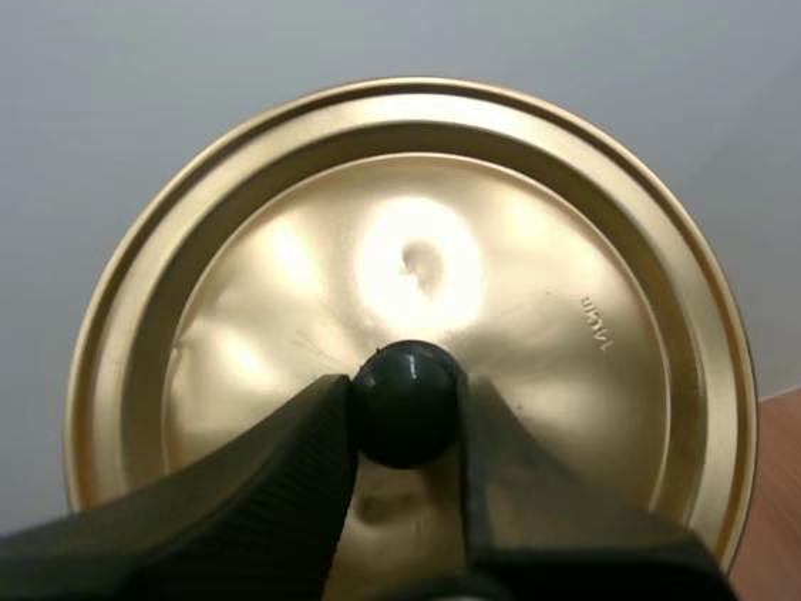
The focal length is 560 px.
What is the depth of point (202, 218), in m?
0.14
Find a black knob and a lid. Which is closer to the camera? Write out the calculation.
Black knob: pixel (403, 390), depth ≈ 12.3 cm
Lid: pixel (457, 215), depth ≈ 15.1 cm
Depths: 12.3 < 15.1
Answer: black knob
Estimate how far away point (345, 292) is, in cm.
14.6
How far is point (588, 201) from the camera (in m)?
0.15
